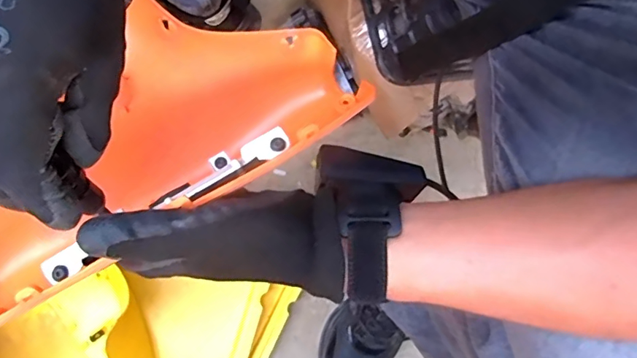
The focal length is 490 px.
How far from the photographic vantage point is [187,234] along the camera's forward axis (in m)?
0.25

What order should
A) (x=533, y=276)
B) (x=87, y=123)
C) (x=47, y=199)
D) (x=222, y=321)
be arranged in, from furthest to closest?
(x=222, y=321), (x=533, y=276), (x=87, y=123), (x=47, y=199)

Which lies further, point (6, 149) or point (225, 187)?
point (225, 187)

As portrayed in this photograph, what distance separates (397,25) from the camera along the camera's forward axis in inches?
23.88

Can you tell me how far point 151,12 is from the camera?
1.055ft

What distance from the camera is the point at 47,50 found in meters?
0.19

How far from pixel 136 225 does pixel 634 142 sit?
30.5 centimetres

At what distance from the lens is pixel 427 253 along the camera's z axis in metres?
0.27

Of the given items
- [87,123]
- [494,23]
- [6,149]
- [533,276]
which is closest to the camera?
[6,149]

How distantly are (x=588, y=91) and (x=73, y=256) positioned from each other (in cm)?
35.3

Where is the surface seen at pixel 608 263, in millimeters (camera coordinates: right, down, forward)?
(132, 38, 249)

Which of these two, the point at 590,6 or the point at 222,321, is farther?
the point at 222,321

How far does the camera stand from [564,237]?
0.850 ft

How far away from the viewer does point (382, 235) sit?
10.96 inches

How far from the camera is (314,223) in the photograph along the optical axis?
28.1cm

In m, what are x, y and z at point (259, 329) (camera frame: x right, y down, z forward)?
(-0.088, 0.213, 0.709)

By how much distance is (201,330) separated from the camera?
0.69m

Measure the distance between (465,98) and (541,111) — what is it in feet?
1.01

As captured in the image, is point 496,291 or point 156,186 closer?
point 496,291

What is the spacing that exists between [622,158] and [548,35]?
115 millimetres

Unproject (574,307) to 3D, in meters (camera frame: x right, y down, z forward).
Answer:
(0.122, 0.061, 0.259)

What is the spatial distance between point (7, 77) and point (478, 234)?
0.24 meters

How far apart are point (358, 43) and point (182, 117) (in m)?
0.36
